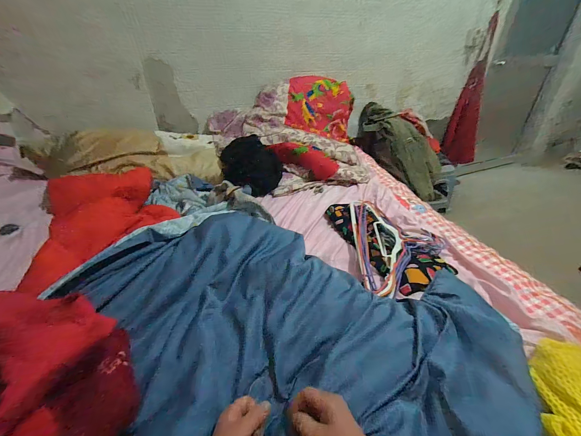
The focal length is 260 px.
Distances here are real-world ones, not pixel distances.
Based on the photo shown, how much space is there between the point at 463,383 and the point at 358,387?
15.8 cm

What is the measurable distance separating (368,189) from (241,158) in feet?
1.79

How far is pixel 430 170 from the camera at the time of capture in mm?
1575

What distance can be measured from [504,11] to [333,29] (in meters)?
1.17

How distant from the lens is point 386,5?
141.9 cm

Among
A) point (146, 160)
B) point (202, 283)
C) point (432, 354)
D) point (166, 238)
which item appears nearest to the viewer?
point (432, 354)

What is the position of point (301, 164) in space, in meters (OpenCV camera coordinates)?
(0.049, -0.233, 1.142)

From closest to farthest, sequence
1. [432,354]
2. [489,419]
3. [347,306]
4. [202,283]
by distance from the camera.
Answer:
[489,419]
[432,354]
[347,306]
[202,283]

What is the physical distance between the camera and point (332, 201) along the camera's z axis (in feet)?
3.30

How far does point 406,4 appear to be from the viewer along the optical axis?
1.46 m

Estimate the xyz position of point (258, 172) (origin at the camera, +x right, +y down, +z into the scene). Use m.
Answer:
(-0.132, -0.190, 1.117)

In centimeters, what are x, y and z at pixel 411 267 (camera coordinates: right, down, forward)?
(33.0, 13.6, 71.4)

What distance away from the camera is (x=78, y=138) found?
0.75 metres

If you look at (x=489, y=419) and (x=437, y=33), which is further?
(x=437, y=33)

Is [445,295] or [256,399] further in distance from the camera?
[445,295]

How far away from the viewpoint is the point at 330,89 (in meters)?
1.32

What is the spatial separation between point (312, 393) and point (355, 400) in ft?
0.24

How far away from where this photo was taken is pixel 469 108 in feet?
6.13

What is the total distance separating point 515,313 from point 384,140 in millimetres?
1217

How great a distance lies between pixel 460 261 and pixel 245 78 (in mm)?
1400

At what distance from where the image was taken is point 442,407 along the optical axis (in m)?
0.38

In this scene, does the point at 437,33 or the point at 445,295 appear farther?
the point at 437,33

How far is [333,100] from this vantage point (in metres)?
1.32
